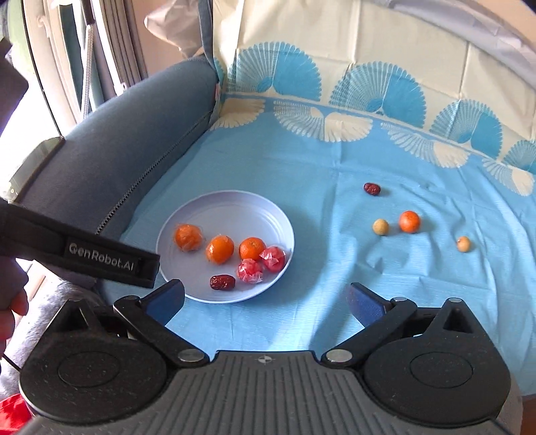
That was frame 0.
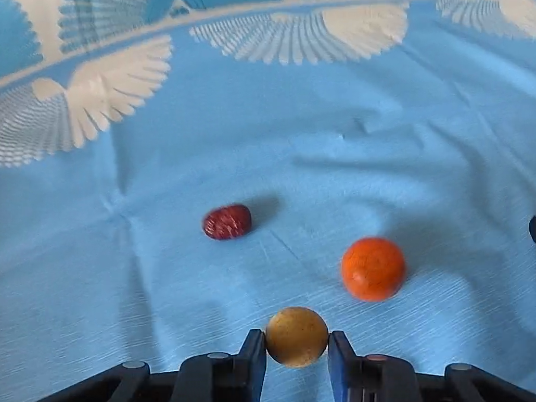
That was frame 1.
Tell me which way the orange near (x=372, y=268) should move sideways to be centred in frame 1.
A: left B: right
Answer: A
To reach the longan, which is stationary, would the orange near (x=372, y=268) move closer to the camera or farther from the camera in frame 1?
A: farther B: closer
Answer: B
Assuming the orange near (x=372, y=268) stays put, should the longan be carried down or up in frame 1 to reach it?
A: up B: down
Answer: A
